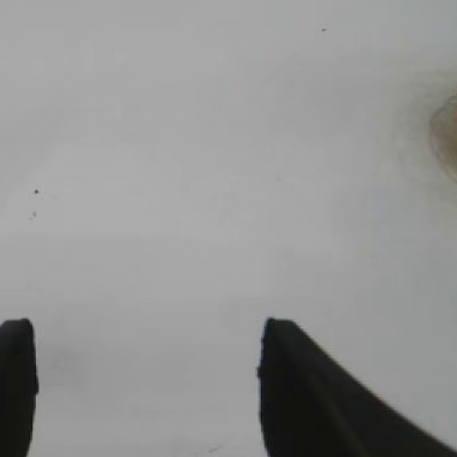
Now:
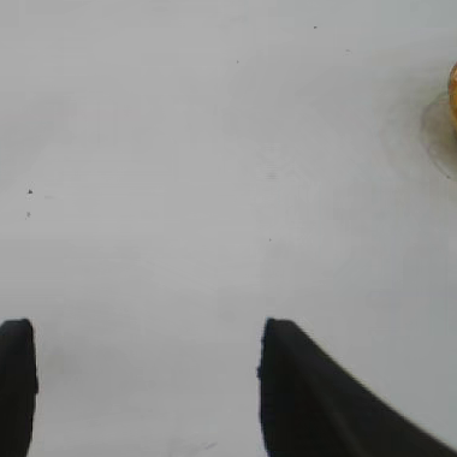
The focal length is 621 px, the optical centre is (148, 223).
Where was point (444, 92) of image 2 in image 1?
[453, 96]
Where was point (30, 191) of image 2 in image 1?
[36, 191]
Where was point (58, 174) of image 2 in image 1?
[63, 175]
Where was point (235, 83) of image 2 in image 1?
[242, 85]
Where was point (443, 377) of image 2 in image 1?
[448, 384]
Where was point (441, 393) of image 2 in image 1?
[447, 401]
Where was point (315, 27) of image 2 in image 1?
[324, 29]
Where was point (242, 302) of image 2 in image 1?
[246, 306]
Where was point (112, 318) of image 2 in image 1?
[116, 320]
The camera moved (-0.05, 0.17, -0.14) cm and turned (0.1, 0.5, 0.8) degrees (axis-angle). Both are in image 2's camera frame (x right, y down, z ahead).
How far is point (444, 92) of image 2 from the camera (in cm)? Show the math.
Same point in image 1: (453, 96)
Lens distortion: small
Corrected for the turn = (453, 96) rotated by (-0.1, -0.5, -0.8) degrees = (444, 93)
Shift in y = 93 - 92 = 1 px, too small to triangulate
Depth ≈ 49.1 cm
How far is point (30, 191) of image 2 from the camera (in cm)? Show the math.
Same point in image 1: (36, 191)
Lens distortion: small
Corrected for the turn = (36, 191) rotated by (-0.1, -0.5, -0.8) degrees = (30, 194)
Shift in y = 194 - 191 = 3 px, too small to triangulate
Depth ≈ 43.1 cm
